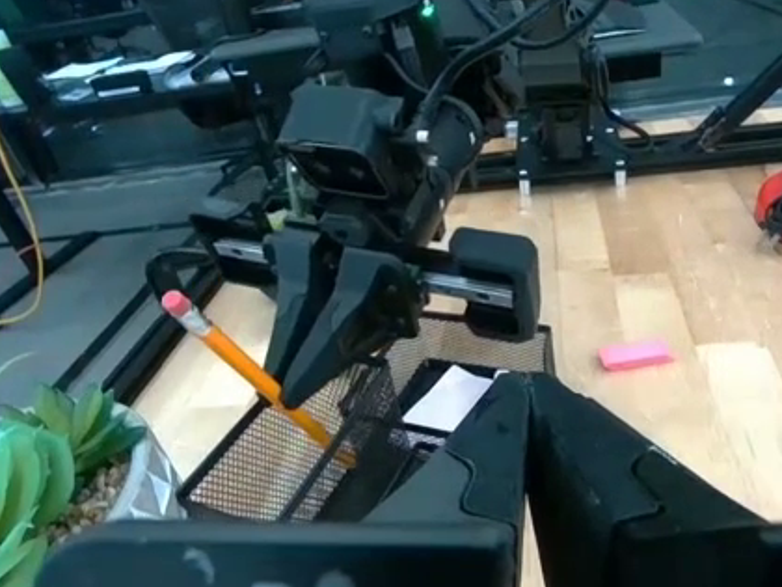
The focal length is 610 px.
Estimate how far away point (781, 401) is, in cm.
37.5
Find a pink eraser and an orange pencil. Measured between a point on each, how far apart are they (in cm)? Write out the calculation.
Pink eraser: pixel (628, 354), depth: about 42.2 cm
Orange pencil: pixel (263, 379), depth: about 26.2 cm
Difference in the image plane: about 20.2 cm
Depth difference = 42.2 - 26.2 = 16.0 cm
Distance = sqrt(difference in the image plane^2 + depth difference^2) = sqrt(20.2^2 + 16.0^2) = 25.8 cm
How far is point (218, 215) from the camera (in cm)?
33.2
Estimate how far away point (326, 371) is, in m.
0.28
